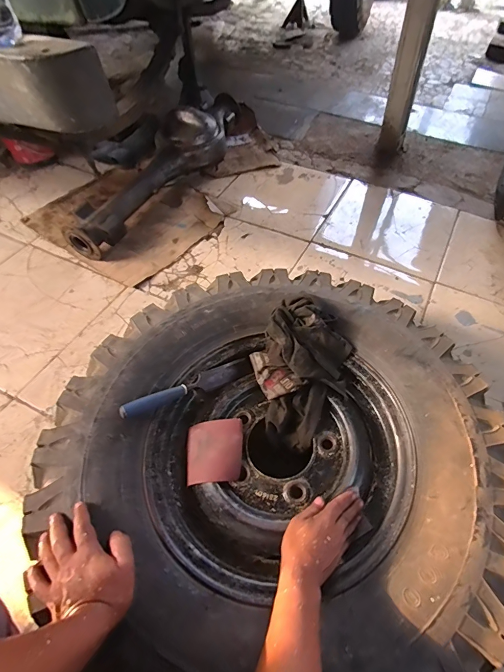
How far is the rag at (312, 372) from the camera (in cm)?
66.4
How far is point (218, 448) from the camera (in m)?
0.593
